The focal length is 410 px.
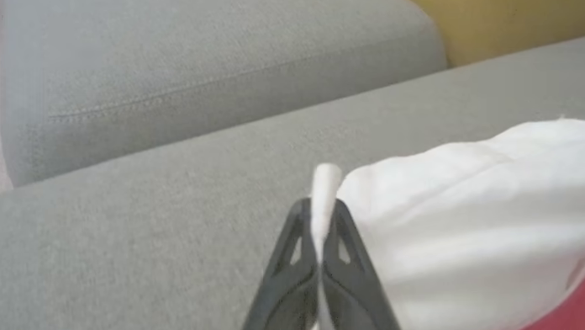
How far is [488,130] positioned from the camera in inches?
11.42

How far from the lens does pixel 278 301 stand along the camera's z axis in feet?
0.246

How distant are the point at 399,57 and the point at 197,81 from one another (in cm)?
26.2

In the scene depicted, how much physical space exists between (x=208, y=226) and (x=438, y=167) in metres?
0.147

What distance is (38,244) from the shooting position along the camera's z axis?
0.230 m

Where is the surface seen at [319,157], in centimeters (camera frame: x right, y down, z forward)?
(1.9, -0.5, 27.4)

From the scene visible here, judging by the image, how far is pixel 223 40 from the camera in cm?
46.9

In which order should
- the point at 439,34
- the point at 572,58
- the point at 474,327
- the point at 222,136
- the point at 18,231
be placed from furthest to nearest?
1. the point at 439,34
2. the point at 572,58
3. the point at 222,136
4. the point at 18,231
5. the point at 474,327

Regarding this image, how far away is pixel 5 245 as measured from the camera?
231 millimetres

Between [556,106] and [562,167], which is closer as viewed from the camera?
[562,167]

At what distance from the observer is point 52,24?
50.2 cm

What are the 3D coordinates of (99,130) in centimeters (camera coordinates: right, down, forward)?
(-18.6, -3.4, 40.9)

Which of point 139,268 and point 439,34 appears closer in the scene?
point 139,268

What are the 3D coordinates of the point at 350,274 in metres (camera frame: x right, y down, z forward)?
(0.012, 0.021, 0.080)

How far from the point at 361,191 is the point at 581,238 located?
71 millimetres

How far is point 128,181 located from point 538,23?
566mm

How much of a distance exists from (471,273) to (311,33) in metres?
0.428

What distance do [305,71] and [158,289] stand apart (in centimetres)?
33.4

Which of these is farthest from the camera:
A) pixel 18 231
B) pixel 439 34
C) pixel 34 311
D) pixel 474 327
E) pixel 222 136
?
pixel 439 34

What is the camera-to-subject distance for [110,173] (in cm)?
27.7

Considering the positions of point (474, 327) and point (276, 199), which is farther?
point (276, 199)

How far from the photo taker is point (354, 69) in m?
0.504

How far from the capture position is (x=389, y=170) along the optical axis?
0.402 ft
